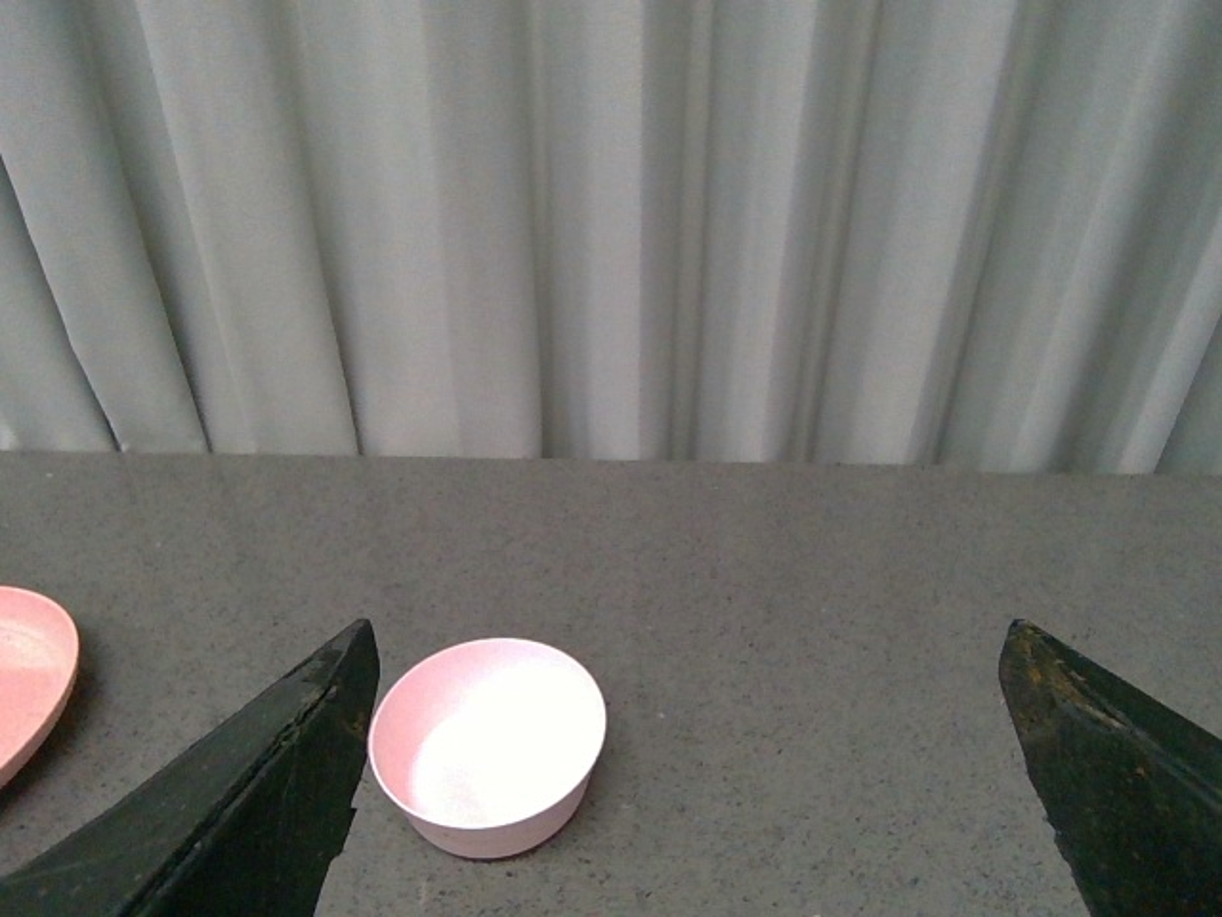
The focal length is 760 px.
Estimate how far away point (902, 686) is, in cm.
47.9
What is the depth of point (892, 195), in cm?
62.5
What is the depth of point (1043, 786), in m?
0.091
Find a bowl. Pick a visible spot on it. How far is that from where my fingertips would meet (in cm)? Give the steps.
Where the fingertips would meet: pixel (671, 638), depth ≈ 10.0 cm
Bowl: pixel (485, 736), depth ≈ 44.0 cm
Ahead = object depth - fingertip depth = 44.0 - 10.0 = 34.0 cm
Right of the fingertips ≈ -8.1 cm
Down from the fingertips ≈ 13.3 cm
Total distance = √(ahead² + right² + down²) = √(34.0² + (-8.1)² + 13.3²) = 37.4 cm
